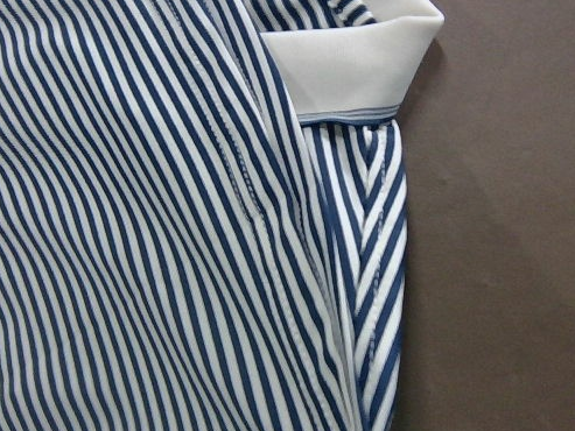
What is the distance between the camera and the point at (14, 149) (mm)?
Around 241 millimeters.

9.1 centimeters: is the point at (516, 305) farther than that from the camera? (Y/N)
Y

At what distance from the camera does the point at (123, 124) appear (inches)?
Approximately 8.6 inches.

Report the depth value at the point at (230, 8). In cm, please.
Roughly 20.9 centimeters from the viewpoint.

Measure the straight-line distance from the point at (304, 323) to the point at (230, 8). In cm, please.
Straight line: 12.4 centimeters.

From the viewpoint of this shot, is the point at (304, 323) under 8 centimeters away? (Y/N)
N

